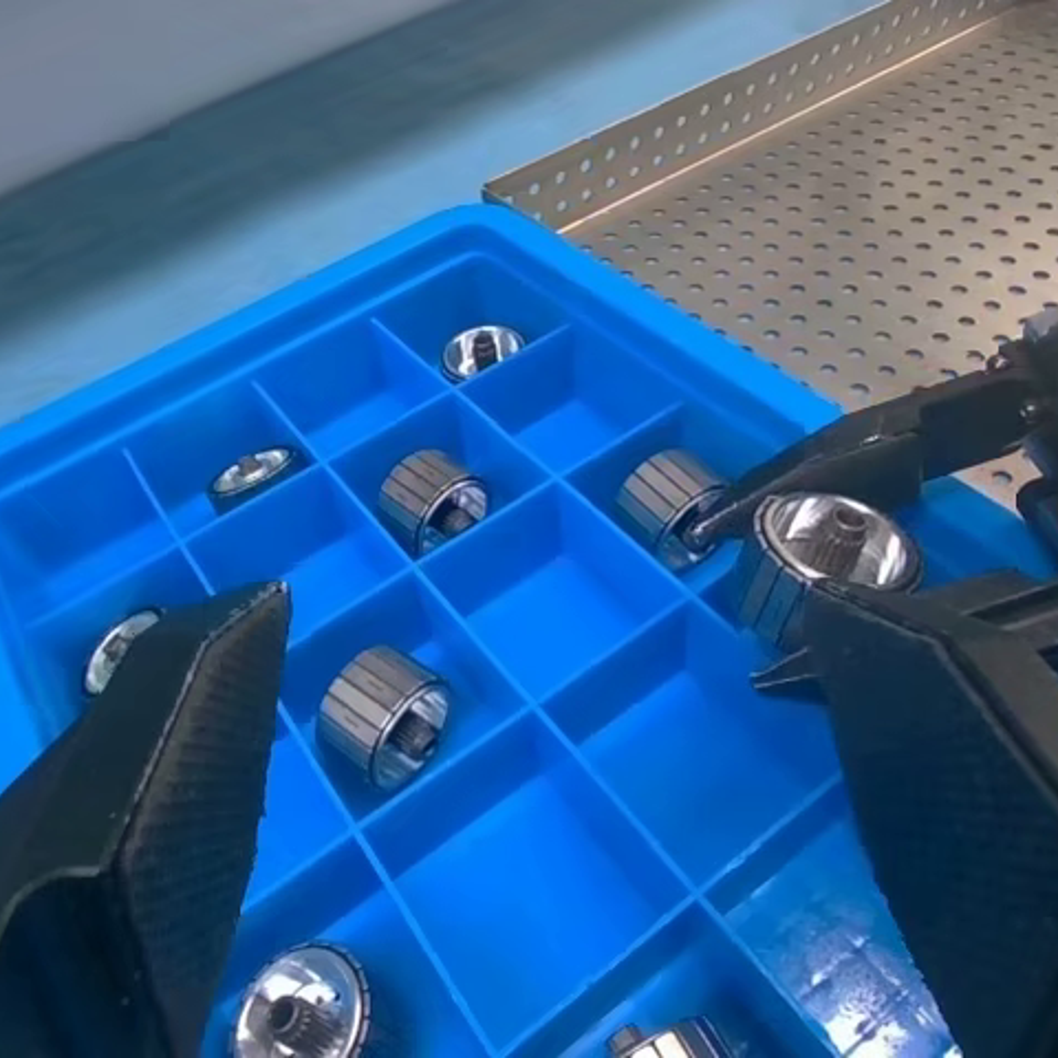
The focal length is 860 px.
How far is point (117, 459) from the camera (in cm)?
28.9
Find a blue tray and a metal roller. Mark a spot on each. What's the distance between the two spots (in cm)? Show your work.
Blue tray: pixel (624, 847), depth ~ 19.7 cm
Metal roller: pixel (807, 538), depth ~ 18.0 cm
Gap across the image ~ 7.9 cm
Depth gap = 19.7 - 18.0 = 1.7 cm
Straight-line distance = sqrt(gap across the image**2 + depth gap**2) = sqrt(7.9**2 + 1.7**2) = 8.1 cm
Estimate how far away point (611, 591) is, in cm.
25.7
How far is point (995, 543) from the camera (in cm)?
20.1
